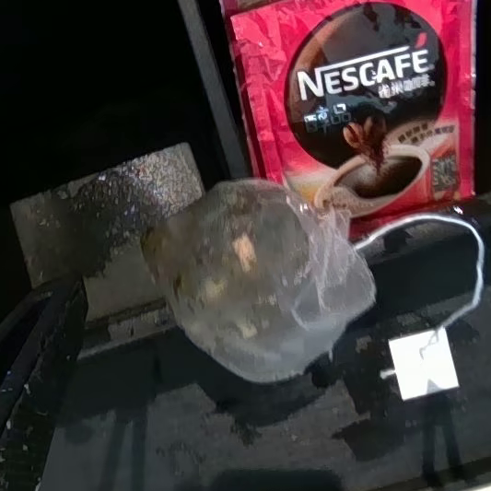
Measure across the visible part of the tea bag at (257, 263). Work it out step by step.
Actual size ≈ 4.5 cm
Edge pixels: (208, 191), (320, 355)
Size in the image = √((320 - 208)² + (355 - 191)²) = 199 px
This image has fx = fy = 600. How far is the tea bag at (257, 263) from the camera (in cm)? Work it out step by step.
Distance from the camera = focal length · actual size / size in the image = 600 · 4.5 / 199 = 13.6 cm
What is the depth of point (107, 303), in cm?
20.4
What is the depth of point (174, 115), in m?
0.201
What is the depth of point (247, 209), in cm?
12.7
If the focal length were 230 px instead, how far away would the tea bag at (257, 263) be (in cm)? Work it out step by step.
Distance from the camera = focal length · actual size / size in the image = 230 · 4.5 / 199 = 5.2 cm
